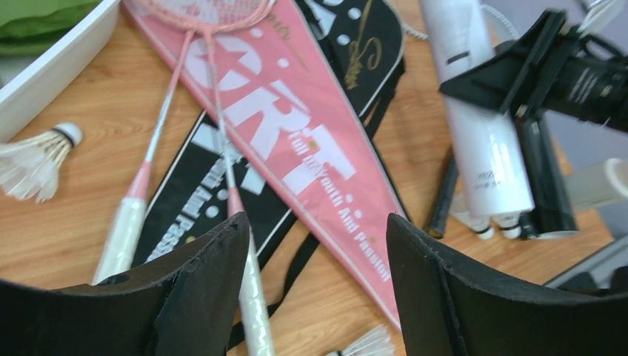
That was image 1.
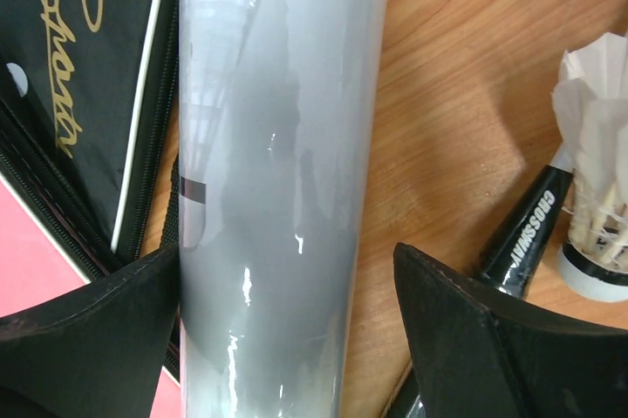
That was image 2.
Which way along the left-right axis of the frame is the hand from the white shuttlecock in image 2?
Left

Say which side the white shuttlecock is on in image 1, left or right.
Left

